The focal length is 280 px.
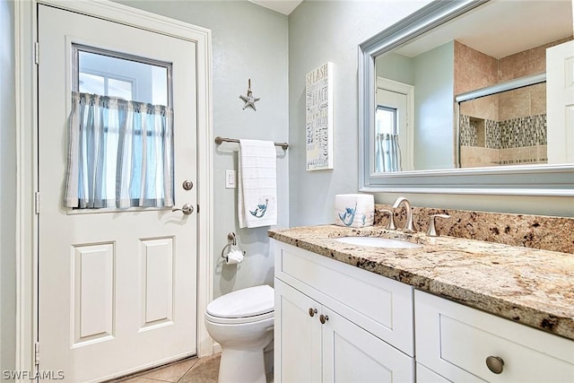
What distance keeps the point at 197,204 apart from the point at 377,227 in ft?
3.60

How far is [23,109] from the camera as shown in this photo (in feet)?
4.43

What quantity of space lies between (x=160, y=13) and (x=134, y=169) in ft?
3.14

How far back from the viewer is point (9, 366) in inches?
48.0

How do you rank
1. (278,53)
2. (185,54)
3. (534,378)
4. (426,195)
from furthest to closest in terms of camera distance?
(278,53) > (185,54) > (426,195) > (534,378)

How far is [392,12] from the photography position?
1320 millimetres

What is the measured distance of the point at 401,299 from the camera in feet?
2.22

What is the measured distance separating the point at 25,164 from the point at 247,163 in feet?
3.72

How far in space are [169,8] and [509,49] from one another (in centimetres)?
178

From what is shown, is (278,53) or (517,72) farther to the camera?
(278,53)

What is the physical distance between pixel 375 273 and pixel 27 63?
1833mm

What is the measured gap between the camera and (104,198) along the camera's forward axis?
4.99 ft

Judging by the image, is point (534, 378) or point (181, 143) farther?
point (181, 143)

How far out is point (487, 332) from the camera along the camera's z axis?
0.52 meters

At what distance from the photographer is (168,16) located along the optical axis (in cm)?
170

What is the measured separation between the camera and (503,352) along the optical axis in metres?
0.50

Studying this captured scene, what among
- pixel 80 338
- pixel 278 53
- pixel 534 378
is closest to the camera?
pixel 534 378

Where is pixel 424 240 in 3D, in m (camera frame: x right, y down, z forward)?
(0.51, 0.18, 1.03)

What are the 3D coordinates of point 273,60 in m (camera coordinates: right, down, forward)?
(-0.10, -0.97, 2.08)

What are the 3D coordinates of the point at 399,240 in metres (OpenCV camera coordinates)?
(0.47, 0.20, 1.15)

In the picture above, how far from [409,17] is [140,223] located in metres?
1.74

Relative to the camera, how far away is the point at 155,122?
1.65m
